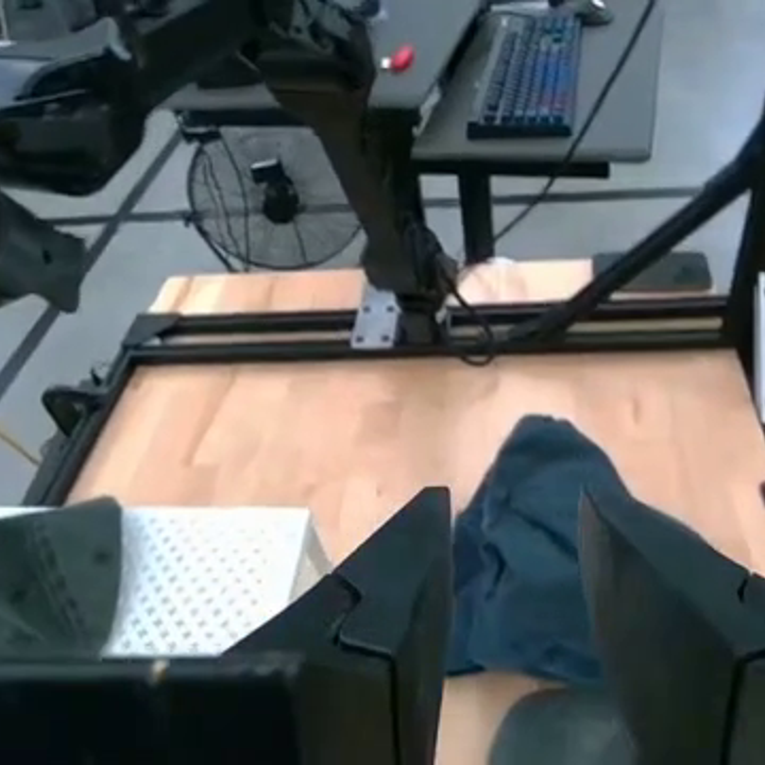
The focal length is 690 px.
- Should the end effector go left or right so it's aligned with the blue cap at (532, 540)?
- Pretty sure it's right.
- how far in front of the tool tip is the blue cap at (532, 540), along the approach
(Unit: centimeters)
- 33.4 centimeters.
